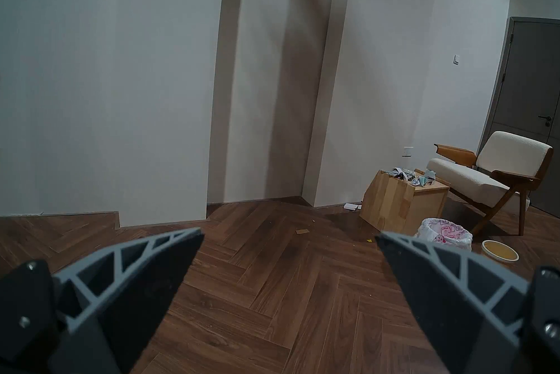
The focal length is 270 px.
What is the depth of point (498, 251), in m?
1.292
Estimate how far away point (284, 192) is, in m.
2.114
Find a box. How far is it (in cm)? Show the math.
Pixel: (395, 204)
Edges: (363, 197), (441, 210)
Size in pixels = √((441 - 363)² + (210 - 197)²) = 79 px
True size ≈ 52.8 cm
Depth = focal length · true size / size in pixels = 270 · 52.8 / 79 = 180.5 cm
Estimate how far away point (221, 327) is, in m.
0.943
